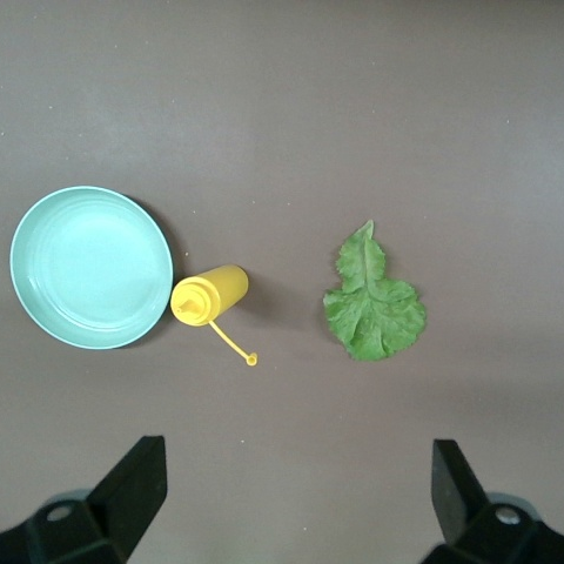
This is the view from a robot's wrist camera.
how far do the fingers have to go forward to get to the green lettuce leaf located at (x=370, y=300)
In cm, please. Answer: Approximately 39.5 cm.
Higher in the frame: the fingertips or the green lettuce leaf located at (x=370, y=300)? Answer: The green lettuce leaf located at (x=370, y=300).
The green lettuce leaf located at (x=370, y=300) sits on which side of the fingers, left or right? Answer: Right.
